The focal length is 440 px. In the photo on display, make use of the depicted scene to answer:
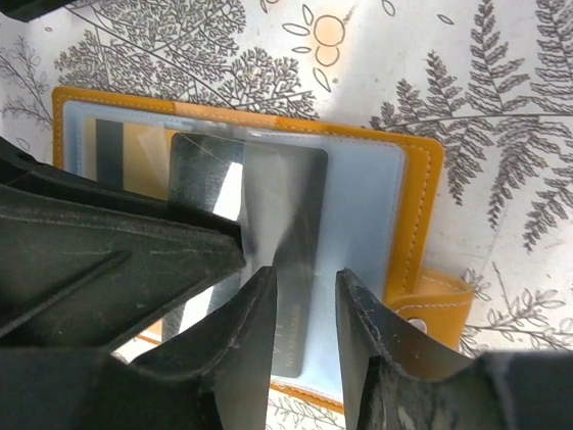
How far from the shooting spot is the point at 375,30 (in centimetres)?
14.2

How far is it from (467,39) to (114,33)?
0.443 ft

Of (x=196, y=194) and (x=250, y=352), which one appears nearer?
(x=250, y=352)

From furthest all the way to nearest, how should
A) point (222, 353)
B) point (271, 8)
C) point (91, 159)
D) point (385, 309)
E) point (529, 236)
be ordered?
point (91, 159)
point (271, 8)
point (529, 236)
point (385, 309)
point (222, 353)

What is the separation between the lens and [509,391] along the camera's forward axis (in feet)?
0.103

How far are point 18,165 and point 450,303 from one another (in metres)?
0.152

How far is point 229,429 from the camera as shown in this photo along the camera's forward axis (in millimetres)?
61

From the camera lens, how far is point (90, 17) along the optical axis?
7.31 inches

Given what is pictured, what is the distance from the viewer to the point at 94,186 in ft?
0.520

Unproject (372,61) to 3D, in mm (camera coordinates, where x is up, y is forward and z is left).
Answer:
(50, 144, -28)

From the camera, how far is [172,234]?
14.0 cm

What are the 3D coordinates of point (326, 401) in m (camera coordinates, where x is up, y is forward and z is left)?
(-0.073, 0.169, -0.016)

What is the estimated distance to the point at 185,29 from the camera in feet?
0.554

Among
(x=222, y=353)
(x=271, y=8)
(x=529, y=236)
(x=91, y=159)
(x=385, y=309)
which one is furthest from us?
(x=91, y=159)

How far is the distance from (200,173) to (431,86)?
86 mm

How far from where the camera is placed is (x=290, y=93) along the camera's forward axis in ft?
0.513

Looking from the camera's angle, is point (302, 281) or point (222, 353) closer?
point (222, 353)

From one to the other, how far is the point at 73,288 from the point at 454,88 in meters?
0.132

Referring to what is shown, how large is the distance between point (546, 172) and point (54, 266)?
0.496 ft

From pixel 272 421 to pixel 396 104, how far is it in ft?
0.438

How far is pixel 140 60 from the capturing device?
179 mm

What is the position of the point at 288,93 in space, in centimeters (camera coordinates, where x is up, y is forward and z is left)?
(4.3, 15.7, -0.1)
